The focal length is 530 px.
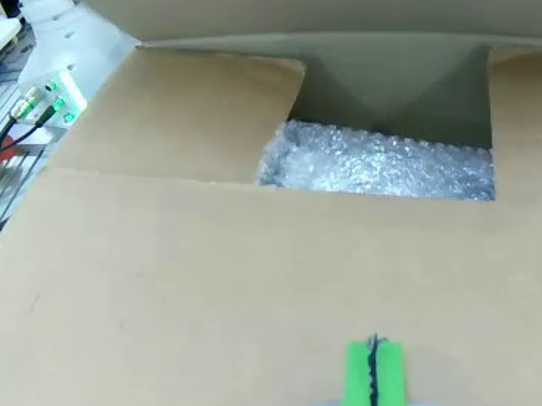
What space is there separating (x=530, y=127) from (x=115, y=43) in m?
0.615

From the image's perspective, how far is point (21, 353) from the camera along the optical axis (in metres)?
0.193

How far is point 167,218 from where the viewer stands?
227 millimetres

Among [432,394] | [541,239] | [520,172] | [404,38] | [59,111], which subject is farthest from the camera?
[59,111]

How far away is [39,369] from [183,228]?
0.277 feet

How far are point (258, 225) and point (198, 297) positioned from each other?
0.129 feet

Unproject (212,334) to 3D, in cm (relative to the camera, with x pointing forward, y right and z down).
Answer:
(18.4, -2.2, 4.7)

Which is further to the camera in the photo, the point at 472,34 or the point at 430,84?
the point at 430,84

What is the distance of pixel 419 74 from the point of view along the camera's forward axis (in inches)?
11.97

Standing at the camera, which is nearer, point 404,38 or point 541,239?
point 541,239

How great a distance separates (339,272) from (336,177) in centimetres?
8.2

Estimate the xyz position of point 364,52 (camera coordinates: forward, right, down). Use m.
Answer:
(0.300, 0.054, -0.090)

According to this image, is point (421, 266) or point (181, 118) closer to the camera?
point (421, 266)

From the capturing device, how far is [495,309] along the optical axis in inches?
6.57

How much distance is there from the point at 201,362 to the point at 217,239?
55mm

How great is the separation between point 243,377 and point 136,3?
21.3 centimetres

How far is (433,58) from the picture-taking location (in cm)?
29.0

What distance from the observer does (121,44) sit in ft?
2.328

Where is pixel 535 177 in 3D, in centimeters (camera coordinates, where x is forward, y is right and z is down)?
(20.2, 11.1, -1.2)

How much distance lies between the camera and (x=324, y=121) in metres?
0.354

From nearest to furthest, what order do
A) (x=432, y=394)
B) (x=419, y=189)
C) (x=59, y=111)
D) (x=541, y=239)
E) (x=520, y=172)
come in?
1. (x=432, y=394)
2. (x=541, y=239)
3. (x=520, y=172)
4. (x=419, y=189)
5. (x=59, y=111)

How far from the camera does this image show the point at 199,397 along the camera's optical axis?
0.169 meters

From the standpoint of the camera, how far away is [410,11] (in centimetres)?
25.3
